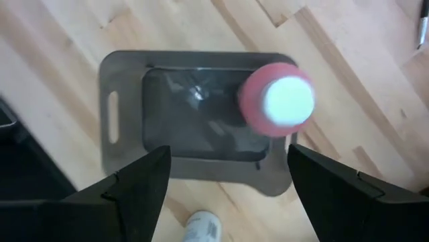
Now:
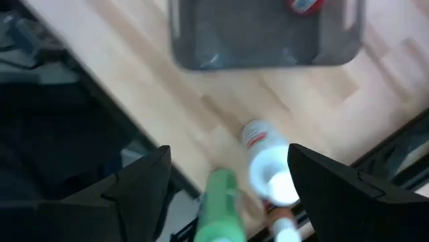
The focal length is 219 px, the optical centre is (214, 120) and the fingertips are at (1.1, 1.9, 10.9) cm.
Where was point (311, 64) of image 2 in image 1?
[258, 165]
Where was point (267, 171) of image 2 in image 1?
out of view
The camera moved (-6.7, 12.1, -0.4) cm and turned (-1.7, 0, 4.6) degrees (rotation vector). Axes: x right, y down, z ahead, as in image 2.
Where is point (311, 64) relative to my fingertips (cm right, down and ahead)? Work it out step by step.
In image 1: (258, 165)
Lens distortion: small
With the camera's turn undone = (258, 165) rotated by (1.7, 0, -4.6) degrees = (261, 155)
Disparity in y = 155 - 64 = 91 px
Pixels from centre = 155 - 120 = 35 px
Depth = (focal length * move down - pixels from centre * move ahead) / disparity = (219 * 12.1 - 35 * (-0.4)) / 91 = (2649.9 - (-14)) / 91 = 2663.9 / 91 = 29.3 cm
Right of the camera ~ 13.1 cm
Down from the camera ~ -7.6 cm
From the fingertips = (right, down, depth) - fingertips = (13.1, -7.6, 29.3) - (1.1, 1.9, 10.9) = (12.0, -9.5, 18.4) cm
Between the fingers? no
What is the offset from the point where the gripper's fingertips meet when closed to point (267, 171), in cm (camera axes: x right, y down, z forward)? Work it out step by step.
In image 1: out of view, so can't triangulate
Depth by eye ~ 17.5 cm
Right of the camera = (x - centre x) * depth / focal length = (267 - 214) * 17.5 / 219 = 4.2 cm
Down from the camera = (y - centre y) * depth / focal length = (171 - 120) * 17.5 / 219 = 4.1 cm
From the fingertips = (right, down, depth) - fingertips = (4.2, 4.1, 17.5) - (1.1, 1.9, 10.9) = (3.1, 2.2, 6.6) cm
Between the fingers? no
